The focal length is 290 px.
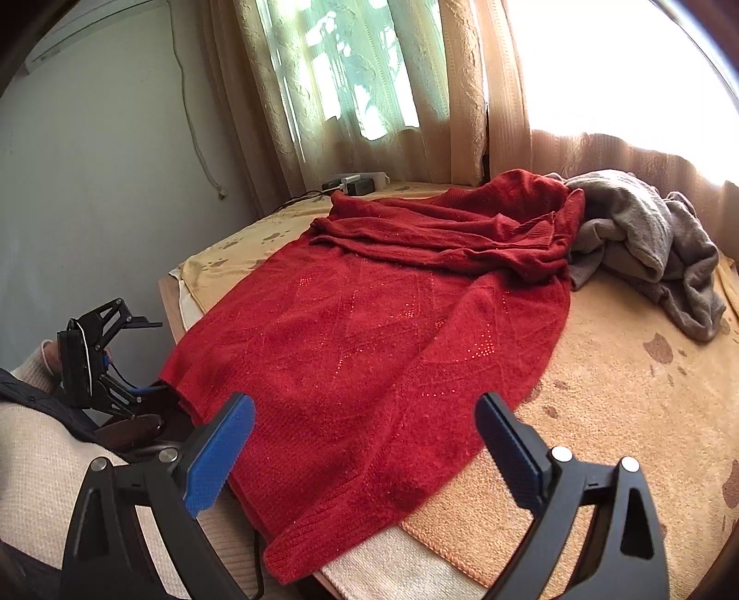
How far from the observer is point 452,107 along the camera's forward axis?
1.533 feet

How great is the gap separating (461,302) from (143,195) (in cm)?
138.6

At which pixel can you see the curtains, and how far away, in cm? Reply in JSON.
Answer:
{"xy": [287, 93], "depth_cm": 71.4}

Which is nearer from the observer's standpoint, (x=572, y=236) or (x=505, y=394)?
(x=505, y=394)

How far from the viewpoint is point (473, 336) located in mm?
221

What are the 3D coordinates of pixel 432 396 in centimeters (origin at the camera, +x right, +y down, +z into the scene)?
(4.6, 5.7, 18.5)

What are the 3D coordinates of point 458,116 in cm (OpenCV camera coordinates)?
(20.0, -42.2, 47.2)

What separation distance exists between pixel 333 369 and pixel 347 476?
0.337 feet

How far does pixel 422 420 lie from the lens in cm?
17.2

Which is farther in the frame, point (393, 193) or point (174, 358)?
point (393, 193)

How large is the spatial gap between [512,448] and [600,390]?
153 millimetres

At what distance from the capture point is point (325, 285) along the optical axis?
13.18 inches

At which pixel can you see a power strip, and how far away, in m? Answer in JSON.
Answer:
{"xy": [380, 180], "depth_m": 0.720}

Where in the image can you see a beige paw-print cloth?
[624,416]

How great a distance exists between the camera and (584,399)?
0.500 ft

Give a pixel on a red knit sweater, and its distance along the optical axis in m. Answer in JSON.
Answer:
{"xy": [370, 333], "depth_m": 0.253}

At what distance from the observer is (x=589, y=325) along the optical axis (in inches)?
7.95

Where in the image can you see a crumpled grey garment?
[647, 240]

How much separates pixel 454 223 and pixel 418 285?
127 mm

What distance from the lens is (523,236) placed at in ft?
0.966

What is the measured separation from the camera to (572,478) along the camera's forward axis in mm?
51

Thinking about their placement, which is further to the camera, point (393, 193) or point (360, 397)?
point (393, 193)
